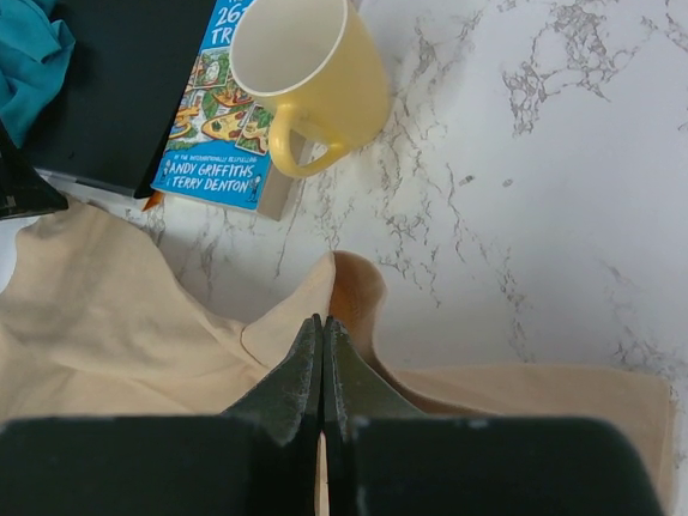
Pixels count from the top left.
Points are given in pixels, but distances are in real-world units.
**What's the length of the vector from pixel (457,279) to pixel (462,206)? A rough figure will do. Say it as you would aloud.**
Five centimetres.

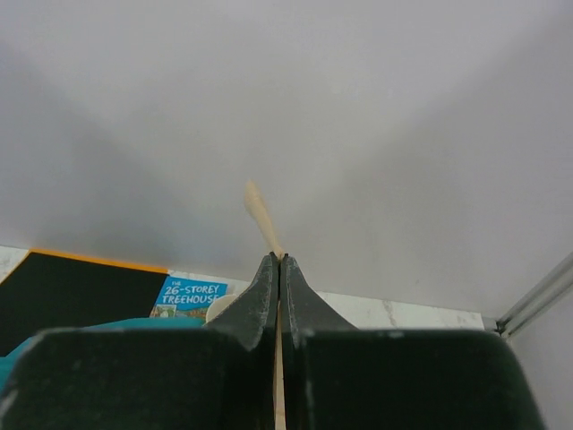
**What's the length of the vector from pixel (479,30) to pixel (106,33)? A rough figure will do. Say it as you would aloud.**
Forty-one centimetres.

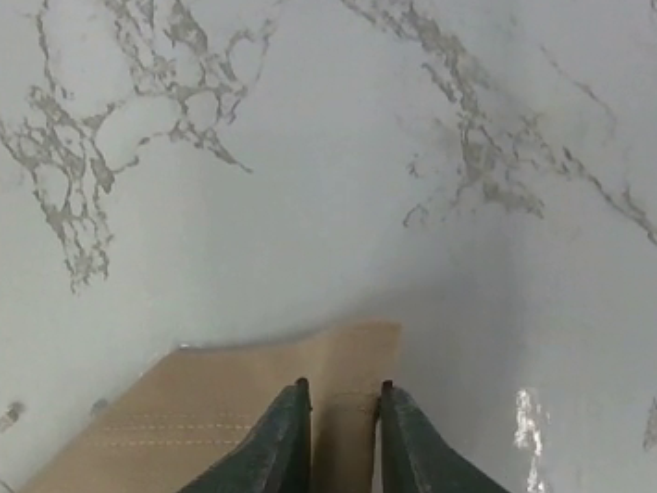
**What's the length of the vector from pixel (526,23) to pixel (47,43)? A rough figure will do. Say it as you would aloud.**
Twelve centimetres.

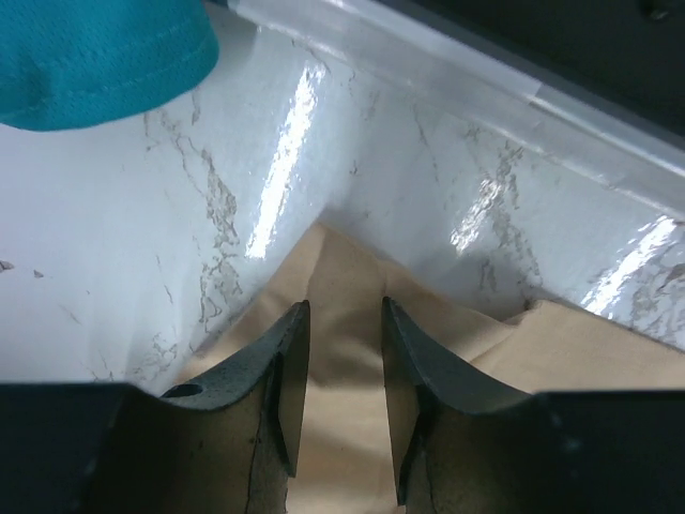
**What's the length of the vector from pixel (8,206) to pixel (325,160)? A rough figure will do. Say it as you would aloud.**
Twelve centimetres.

